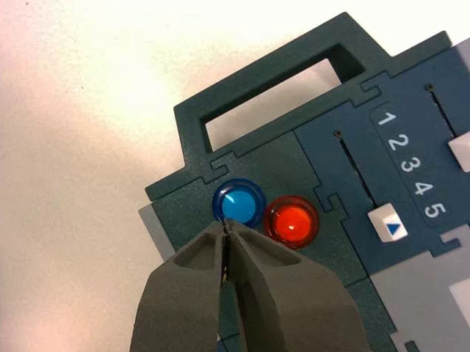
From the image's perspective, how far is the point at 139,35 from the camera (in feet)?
0.91

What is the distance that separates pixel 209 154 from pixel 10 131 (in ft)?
0.74

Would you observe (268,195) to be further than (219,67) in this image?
No

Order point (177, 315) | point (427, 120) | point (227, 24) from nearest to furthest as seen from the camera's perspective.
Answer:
point (177, 315) → point (427, 120) → point (227, 24)

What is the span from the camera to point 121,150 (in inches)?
11.16

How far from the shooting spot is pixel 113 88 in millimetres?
281

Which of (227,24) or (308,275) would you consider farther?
(227,24)

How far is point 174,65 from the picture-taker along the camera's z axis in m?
0.28

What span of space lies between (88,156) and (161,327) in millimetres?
254

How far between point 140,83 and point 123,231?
14.0 centimetres

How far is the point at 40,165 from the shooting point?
287 mm

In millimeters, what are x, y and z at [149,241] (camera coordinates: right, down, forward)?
(-80, 62, 287)

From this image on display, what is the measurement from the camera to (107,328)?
0.962 feet

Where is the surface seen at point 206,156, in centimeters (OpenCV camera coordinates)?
(-1.8, -1.2, 19.4)

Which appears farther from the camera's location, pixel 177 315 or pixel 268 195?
pixel 268 195

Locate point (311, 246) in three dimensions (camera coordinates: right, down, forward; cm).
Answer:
(4.5, 4.3, 19.4)

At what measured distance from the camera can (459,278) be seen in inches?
7.58

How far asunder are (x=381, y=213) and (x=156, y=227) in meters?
0.13

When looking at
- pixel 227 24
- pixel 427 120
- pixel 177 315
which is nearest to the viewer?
pixel 177 315

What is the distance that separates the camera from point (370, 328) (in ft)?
0.64

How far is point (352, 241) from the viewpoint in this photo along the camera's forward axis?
193 mm

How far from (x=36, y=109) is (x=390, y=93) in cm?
29.8
